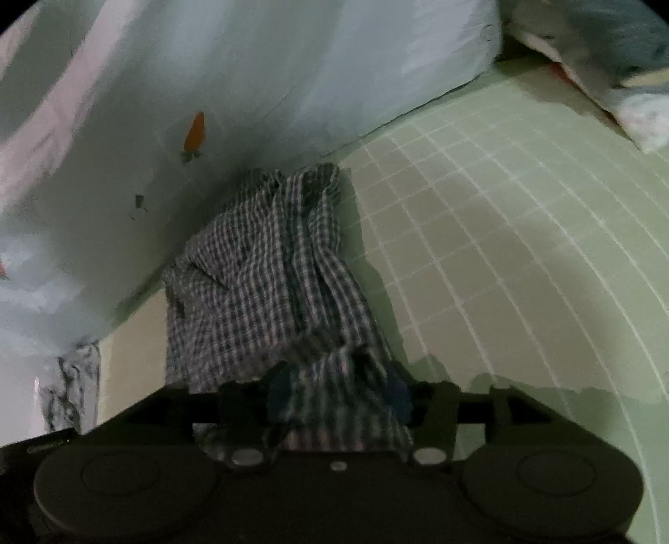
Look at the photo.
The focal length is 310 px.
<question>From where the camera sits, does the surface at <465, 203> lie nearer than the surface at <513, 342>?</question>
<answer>No</answer>
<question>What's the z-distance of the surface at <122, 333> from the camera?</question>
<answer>The surface at <122, 333> sits about 50.1 cm away.</answer>
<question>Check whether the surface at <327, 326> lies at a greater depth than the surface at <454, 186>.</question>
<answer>No</answer>
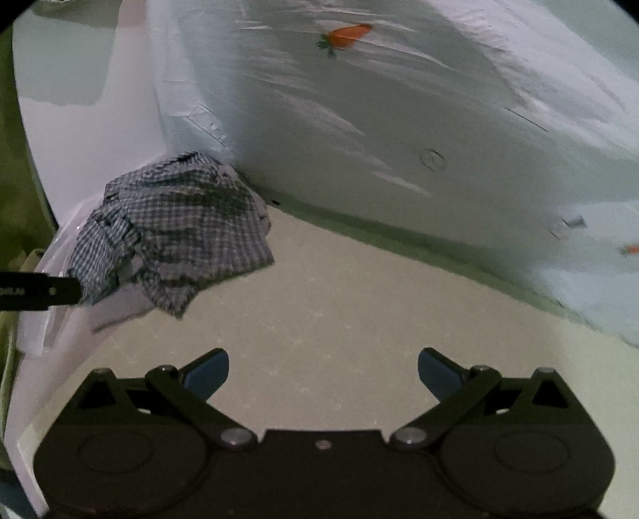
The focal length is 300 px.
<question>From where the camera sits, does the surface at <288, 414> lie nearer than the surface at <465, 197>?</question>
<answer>Yes</answer>
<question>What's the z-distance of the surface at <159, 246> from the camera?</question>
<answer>The surface at <159, 246> sits about 39.0 cm away.</answer>
